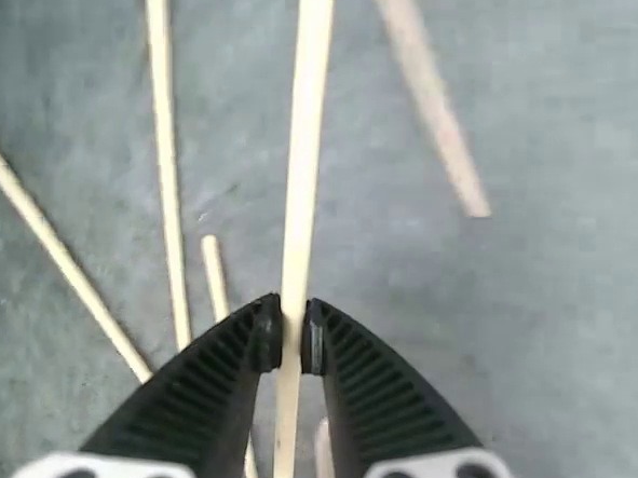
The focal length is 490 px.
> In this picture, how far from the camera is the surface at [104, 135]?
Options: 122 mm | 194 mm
194 mm
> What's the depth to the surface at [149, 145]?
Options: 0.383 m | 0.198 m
0.198 m
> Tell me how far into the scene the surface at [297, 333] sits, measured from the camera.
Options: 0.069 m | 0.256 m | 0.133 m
0.133 m
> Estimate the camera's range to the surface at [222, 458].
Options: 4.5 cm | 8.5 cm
8.5 cm
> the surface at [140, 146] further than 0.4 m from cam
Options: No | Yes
No
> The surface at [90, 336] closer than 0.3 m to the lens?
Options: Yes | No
Yes
